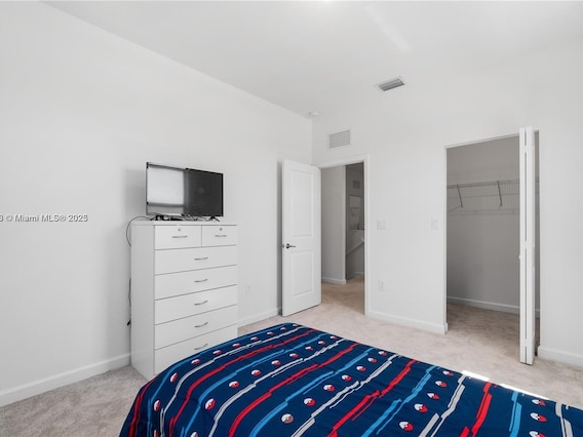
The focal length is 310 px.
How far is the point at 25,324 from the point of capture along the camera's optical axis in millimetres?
2065

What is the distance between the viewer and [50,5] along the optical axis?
2200 millimetres

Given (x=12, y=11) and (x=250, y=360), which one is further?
(x=12, y=11)

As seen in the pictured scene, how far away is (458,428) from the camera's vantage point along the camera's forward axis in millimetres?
965

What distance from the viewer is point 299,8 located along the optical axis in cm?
226

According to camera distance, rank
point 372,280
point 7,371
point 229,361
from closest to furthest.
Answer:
point 229,361 < point 7,371 < point 372,280

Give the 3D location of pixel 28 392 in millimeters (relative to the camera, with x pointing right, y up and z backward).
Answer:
(-1809, -1195, -2055)

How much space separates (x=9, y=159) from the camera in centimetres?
202

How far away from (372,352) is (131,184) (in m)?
2.29

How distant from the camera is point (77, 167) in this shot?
2.31m

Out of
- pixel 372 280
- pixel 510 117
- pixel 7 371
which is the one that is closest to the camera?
pixel 7 371

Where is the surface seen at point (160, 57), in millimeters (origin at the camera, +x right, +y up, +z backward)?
(-1222, 1496, -2821)

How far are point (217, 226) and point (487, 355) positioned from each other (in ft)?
8.76

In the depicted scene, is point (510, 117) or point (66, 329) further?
point (510, 117)

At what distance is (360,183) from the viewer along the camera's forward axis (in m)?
7.30

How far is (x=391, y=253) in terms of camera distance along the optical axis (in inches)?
147

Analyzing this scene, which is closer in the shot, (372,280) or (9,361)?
(9,361)

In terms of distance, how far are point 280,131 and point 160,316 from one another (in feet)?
9.00

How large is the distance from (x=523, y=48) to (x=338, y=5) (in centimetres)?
182

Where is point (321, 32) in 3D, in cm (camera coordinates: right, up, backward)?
(25, 154, -253)

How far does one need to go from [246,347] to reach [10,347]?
5.68 feet

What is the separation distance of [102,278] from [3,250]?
0.64m

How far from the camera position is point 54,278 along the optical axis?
86.3 inches
